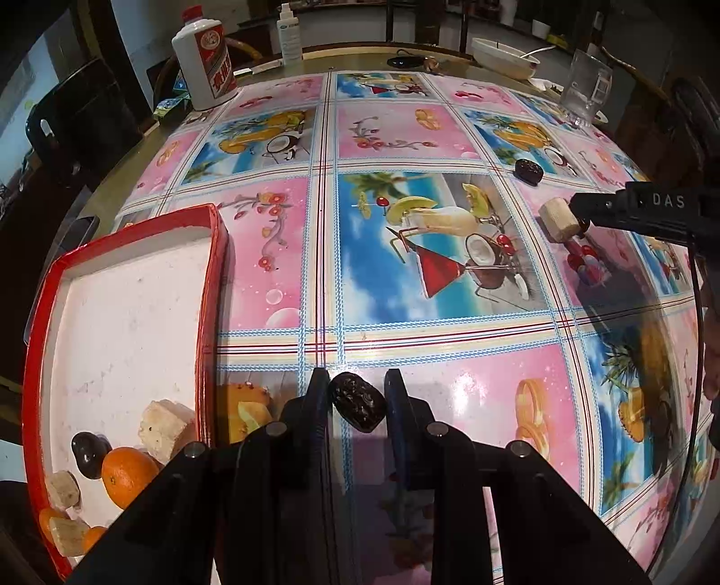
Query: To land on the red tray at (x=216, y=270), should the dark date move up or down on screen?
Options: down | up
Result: up
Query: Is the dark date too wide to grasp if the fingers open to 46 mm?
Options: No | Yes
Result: No
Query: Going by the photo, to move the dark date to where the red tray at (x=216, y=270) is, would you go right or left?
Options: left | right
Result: left
